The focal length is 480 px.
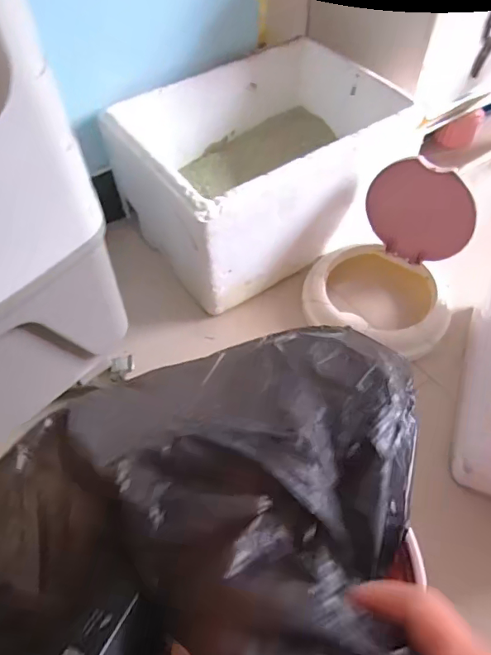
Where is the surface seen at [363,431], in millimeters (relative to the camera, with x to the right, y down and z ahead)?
(78, 68, 313)

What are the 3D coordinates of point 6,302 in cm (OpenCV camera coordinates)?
(-22.5, -2.4, 44.7)

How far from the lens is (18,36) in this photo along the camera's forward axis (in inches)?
13.27

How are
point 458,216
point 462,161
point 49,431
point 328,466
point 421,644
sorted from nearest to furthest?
point 421,644 < point 328,466 < point 49,431 < point 458,216 < point 462,161

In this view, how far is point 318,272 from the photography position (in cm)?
82.5

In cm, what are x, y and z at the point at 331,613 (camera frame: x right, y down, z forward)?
(3.7, 12.3, 20.5)

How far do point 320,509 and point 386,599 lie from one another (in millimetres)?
47

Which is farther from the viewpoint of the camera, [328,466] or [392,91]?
[392,91]

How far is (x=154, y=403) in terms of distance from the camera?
0.35 m

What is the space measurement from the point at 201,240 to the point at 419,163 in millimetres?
347

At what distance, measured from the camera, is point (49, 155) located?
0.40m

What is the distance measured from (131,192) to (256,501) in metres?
0.73

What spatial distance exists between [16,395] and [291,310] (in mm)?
451

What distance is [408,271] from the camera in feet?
2.68

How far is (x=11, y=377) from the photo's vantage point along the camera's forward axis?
0.53m

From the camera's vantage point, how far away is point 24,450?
31.1cm

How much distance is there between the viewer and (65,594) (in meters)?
0.27

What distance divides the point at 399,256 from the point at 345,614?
71.8 centimetres

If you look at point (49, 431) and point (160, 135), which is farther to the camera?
point (160, 135)

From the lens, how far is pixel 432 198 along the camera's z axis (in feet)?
2.39

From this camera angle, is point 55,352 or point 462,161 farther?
point 462,161

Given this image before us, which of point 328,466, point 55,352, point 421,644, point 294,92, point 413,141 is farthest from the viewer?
point 294,92

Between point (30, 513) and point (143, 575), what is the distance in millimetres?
100
